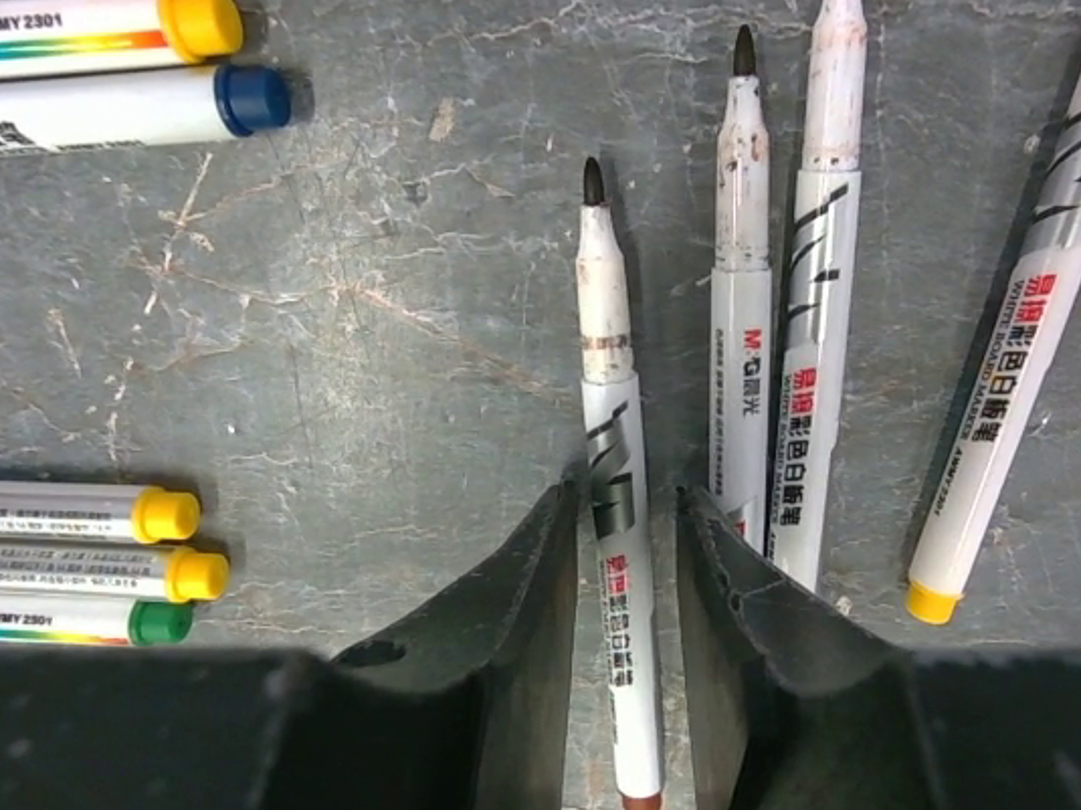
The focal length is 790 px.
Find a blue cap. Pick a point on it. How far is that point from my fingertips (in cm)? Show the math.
Where the fingertips would meet: pixel (626, 511), depth: about 14.9 cm
Blue cap: pixel (253, 95), depth: about 11.8 cm
Forward = object depth - fingertip depth = 11.8 - 14.9 = -3.1 cm
Right of the fingertips: about -5.6 cm
Down from the fingertips: about -6.6 cm
Distance = sqrt(forward^2 + right^2 + down^2) = sqrt((-3.1)^2 + (-5.6)^2 + (-6.6)^2) = 9.2 cm
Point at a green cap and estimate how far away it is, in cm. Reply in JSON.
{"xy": [158, 623], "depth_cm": 15.4}
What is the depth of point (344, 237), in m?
0.13
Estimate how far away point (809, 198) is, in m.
0.12
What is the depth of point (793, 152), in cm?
12.8
